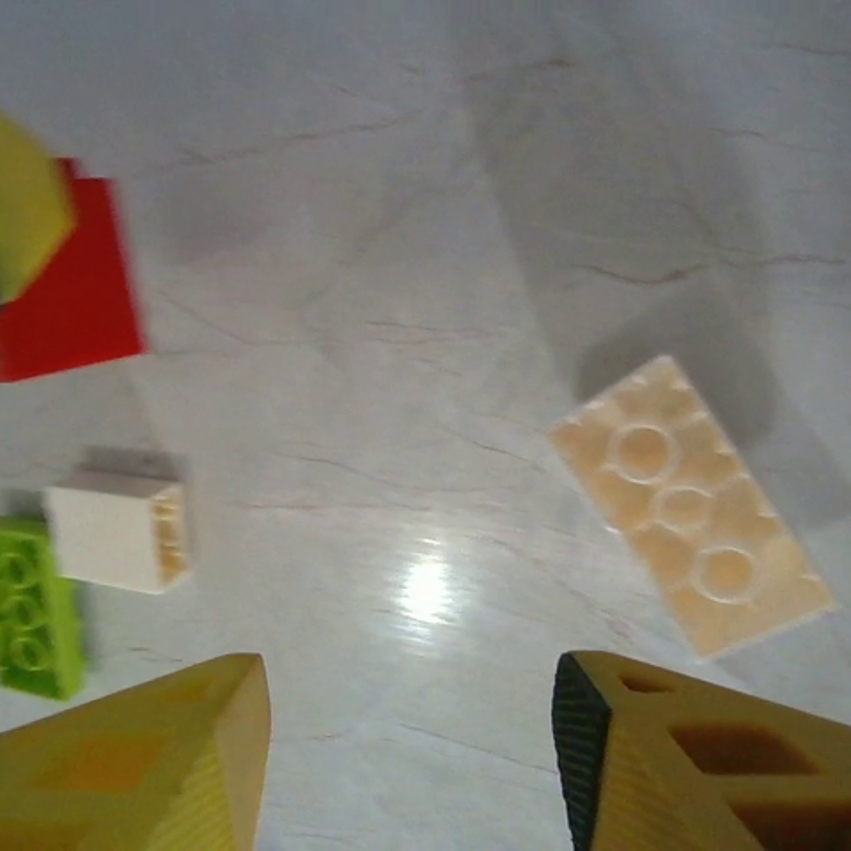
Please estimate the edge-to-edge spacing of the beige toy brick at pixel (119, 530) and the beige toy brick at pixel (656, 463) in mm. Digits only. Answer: 117
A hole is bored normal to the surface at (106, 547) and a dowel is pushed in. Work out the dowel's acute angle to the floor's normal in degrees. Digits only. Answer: 1
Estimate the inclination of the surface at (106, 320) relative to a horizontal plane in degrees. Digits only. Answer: 69
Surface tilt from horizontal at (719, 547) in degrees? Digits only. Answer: 3
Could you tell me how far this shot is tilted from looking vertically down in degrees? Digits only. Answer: 22
